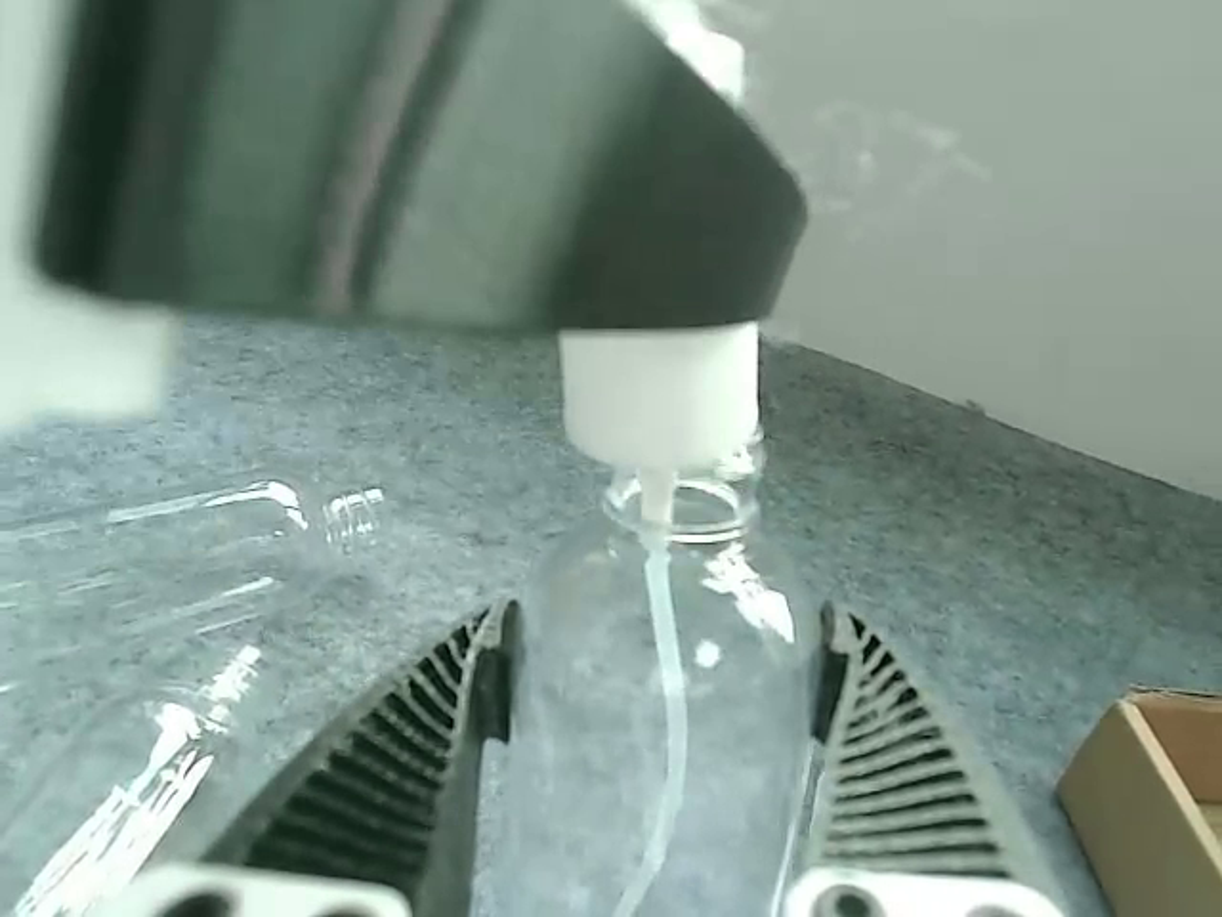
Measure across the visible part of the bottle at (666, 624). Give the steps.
True size ≈ 4.0 cm
Endpoints: (522, 612), (814, 637)
Apparent size = √((814 - 522)² + (637 - 612)²) = 293 px
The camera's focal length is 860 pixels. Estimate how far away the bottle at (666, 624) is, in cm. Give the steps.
Distance = focal length · true size / apparent size = 860 · 4.0 / 293 = 11.7 cm
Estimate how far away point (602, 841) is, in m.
0.114
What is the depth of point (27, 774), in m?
0.201
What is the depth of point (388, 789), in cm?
8.8
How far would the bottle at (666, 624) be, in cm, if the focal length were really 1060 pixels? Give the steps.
Distance = focal length · true size / apparent size = 1060 · 4.0 / 293 = 14.5 cm
